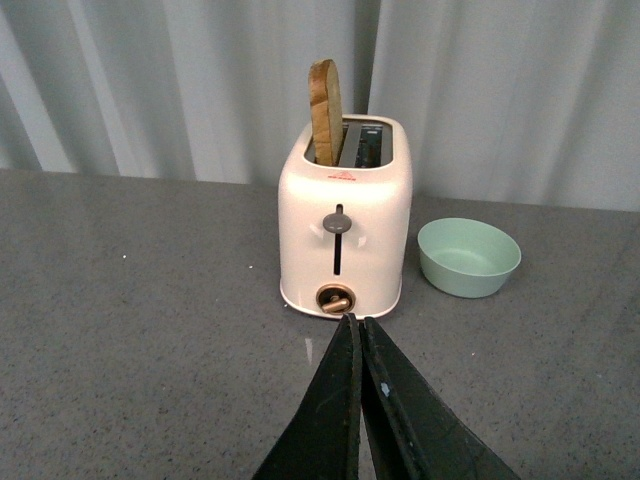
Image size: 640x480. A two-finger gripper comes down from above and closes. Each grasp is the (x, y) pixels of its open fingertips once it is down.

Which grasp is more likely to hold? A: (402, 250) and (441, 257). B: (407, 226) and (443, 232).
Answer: A

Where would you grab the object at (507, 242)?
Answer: [[404, 241], [448, 254]]

